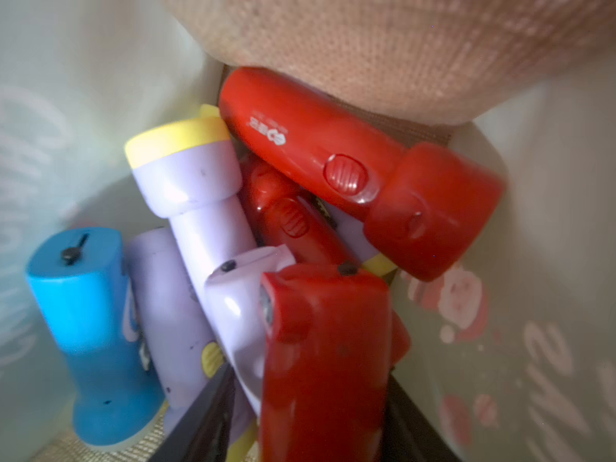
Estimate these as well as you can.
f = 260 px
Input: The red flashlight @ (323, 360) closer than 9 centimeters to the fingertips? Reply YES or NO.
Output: YES
